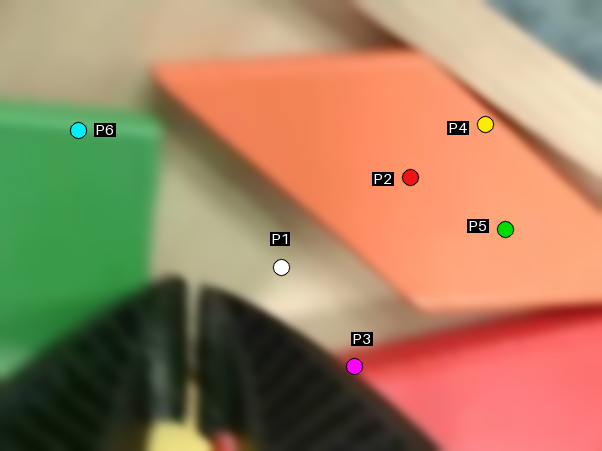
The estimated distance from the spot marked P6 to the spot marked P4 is 51 mm.
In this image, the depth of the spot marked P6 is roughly 108 mm.
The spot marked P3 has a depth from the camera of 125 mm.
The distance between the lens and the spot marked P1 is 126 mm.
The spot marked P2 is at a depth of 116 mm.
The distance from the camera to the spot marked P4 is 115 mm.
